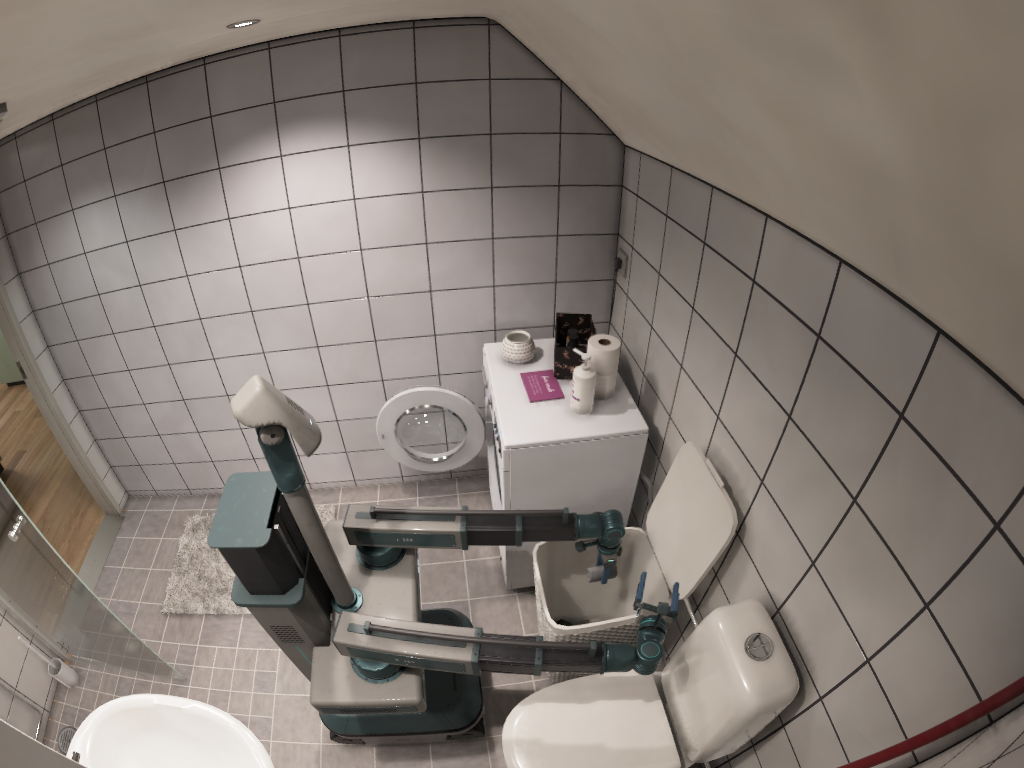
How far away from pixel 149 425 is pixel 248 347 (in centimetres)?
80.7

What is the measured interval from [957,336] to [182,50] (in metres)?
1.862

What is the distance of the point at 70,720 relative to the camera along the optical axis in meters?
1.167

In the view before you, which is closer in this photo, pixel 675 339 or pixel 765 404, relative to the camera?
pixel 765 404

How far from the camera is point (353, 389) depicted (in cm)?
211.1

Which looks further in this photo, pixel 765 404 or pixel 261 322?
pixel 261 322

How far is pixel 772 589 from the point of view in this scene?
1007 mm

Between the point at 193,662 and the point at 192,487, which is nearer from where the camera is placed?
the point at 193,662

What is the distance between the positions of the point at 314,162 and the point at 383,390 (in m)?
1.018

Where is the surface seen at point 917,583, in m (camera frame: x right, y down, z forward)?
(0.661, 0.325, 0.571)

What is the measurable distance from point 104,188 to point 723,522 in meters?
2.416

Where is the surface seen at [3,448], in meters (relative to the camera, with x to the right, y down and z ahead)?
(-4.150, 0.526, 2.492)

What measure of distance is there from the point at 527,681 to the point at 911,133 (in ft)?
6.264

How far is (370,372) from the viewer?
6.807ft

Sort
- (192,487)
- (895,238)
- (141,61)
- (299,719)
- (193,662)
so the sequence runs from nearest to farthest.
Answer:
(895,238) → (141,61) → (299,719) → (193,662) → (192,487)

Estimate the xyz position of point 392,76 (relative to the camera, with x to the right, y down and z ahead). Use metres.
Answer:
(-0.401, -1.032, 1.411)

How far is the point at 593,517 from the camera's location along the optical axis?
4.136ft

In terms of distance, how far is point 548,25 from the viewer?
0.998m

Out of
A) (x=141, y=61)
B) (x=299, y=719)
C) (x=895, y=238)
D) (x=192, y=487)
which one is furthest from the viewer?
(x=192, y=487)

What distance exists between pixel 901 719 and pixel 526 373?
1.518 m

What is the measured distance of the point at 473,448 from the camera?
2157mm

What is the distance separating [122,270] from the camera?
1.585 m

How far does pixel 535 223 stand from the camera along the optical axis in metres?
1.805
